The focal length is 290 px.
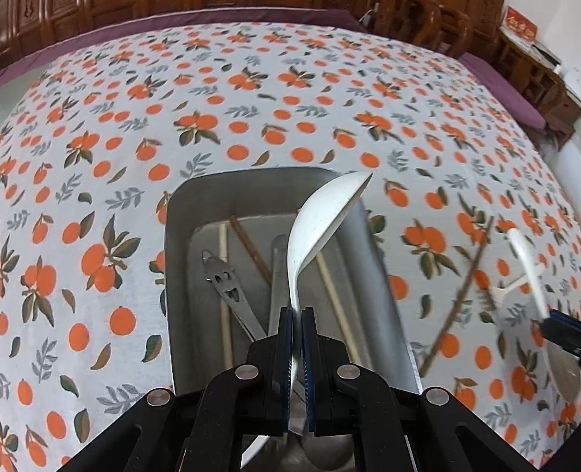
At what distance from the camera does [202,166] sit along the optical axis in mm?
246

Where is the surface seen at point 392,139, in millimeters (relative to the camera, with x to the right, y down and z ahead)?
(118, -114, 305)

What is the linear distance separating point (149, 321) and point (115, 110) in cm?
26.9

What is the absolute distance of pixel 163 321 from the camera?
175 millimetres

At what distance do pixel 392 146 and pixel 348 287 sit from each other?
0.600 feet

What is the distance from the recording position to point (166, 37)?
40.4 cm

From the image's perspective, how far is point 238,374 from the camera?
7.7 centimetres

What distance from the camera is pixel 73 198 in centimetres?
21.2

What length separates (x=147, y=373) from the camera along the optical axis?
6.11 inches

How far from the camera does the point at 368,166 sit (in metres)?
0.274

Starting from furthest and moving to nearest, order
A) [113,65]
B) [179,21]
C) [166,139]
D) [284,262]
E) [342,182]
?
[179,21]
[113,65]
[166,139]
[284,262]
[342,182]

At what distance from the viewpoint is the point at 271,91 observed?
321mm

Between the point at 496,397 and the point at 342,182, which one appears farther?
the point at 496,397

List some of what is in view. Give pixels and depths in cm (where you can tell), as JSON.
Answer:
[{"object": "metal tray", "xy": [191, 227], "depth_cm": 19.7}, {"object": "large white ladle spoon", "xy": [321, 227]}, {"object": "orange-print cloth", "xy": [113, 139], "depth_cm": 25.4}]

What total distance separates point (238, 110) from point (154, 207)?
148 millimetres

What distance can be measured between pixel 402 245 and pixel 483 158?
23.2 cm

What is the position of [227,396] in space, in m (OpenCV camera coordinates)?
(-0.018, 0.044, 0.068)

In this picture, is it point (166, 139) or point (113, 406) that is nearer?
point (113, 406)
